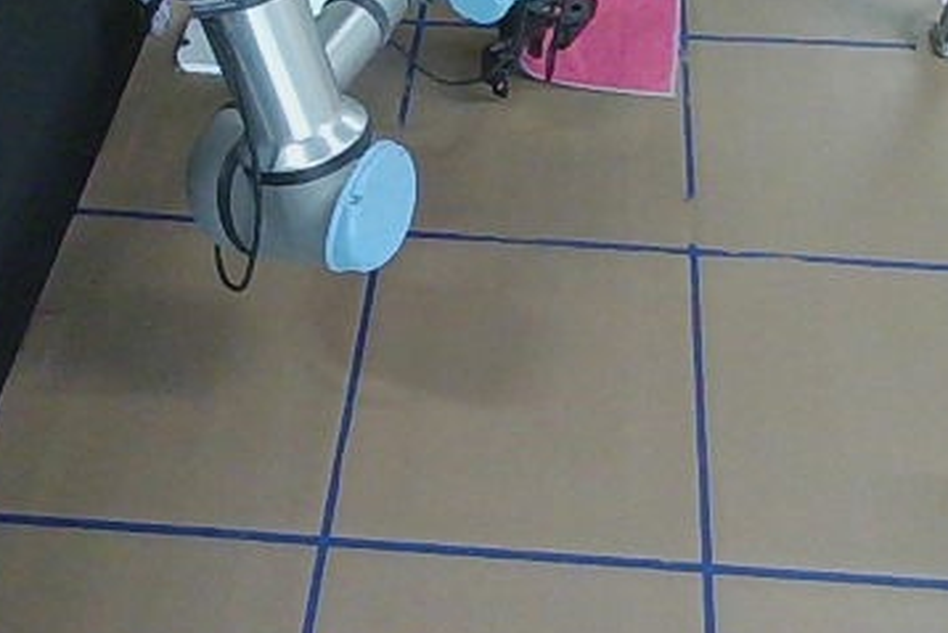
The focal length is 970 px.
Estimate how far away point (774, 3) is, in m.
1.507
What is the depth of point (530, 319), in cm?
117.8
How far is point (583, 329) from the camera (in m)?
1.165
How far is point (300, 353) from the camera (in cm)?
115.0
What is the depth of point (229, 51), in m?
0.750
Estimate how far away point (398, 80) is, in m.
1.404
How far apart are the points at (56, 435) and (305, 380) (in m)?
0.279
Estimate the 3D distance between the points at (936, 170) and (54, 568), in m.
1.174
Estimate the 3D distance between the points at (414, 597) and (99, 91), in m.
0.980
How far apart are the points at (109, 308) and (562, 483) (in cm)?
59.0
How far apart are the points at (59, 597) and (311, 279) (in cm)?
44.3
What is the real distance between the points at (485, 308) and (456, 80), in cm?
39.2
